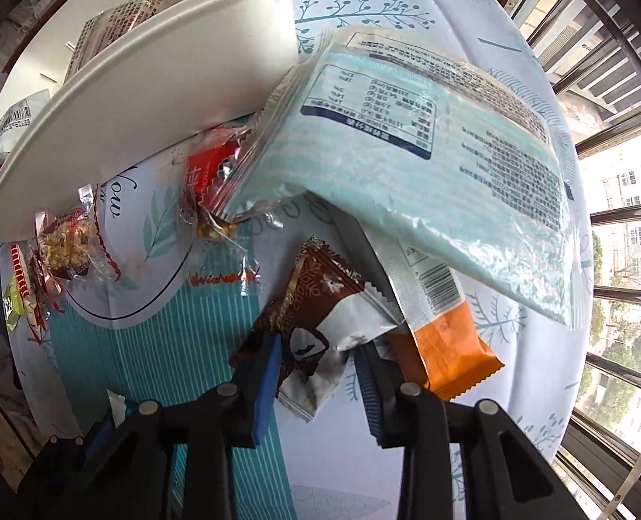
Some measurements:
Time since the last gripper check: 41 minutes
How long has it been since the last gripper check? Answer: It has been 41 minutes since the last gripper check.
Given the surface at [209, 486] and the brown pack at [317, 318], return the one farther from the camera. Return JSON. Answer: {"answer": "brown pack at [317, 318]"}
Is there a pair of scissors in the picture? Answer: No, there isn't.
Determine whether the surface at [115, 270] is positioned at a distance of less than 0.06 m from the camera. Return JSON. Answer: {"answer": false}
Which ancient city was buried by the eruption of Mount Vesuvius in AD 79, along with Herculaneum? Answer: Pompeii was buried by that eruption.
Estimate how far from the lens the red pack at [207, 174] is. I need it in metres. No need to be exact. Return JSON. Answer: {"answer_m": 0.10}
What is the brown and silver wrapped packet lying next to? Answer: It is lying next to an orange and white packet on the patterned cloth.
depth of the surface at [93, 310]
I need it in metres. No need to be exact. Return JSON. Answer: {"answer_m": 0.13}
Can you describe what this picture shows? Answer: A black two-jawed gripper reaches towards small wrapped snacks and a large light blue plastic package on a leaf-patterned cloth, with a white container at the upper left and windows on the right.
